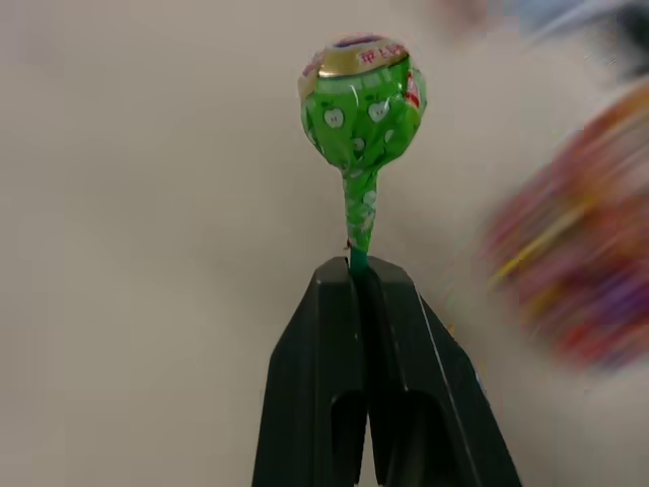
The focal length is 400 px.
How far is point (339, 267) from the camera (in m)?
0.086
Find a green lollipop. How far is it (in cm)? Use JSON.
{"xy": [362, 101], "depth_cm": 8.0}
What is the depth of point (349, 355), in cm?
6.2
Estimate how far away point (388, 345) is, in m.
0.065
